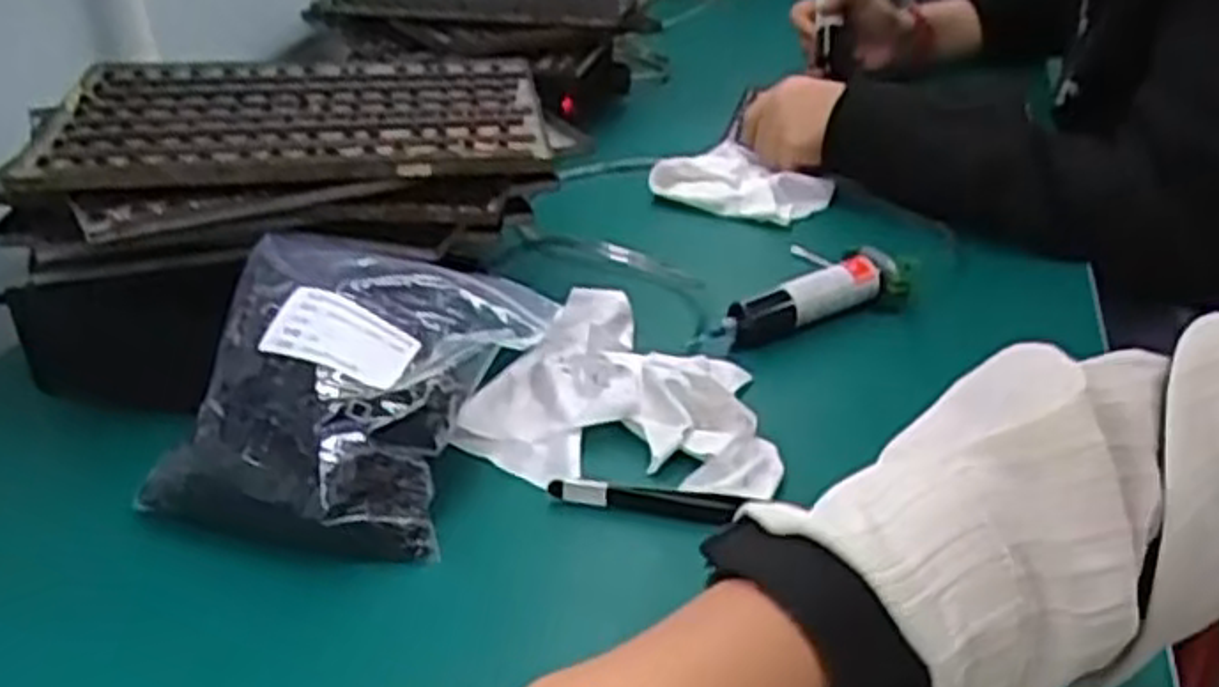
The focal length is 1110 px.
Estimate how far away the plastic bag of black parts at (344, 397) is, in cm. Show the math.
Opposite edges: (419, 259), (285, 545)
Actual size ≈ 14.2 cm
Apparent size = √((419 − 285)² + (545 − 259)²) = 316 px
Distance from the camera = focal length × actual size ÷ apparent size = 1110 × 14.2 ÷ 316 = 49.9 cm
